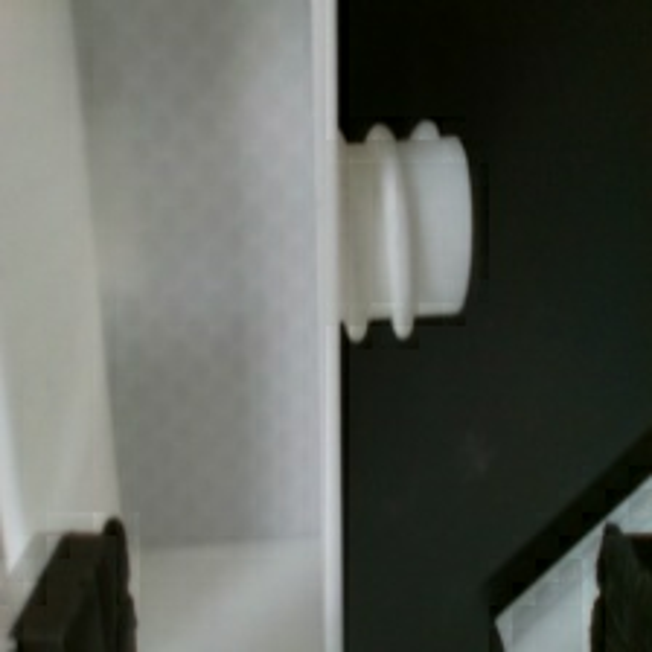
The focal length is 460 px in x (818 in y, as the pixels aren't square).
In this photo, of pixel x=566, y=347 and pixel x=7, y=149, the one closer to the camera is pixel x=7, y=149.
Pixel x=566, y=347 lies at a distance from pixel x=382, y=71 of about 0.070 meters.
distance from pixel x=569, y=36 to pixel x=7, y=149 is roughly 0.129 meters
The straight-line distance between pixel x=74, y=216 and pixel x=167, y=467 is 0.046 meters.
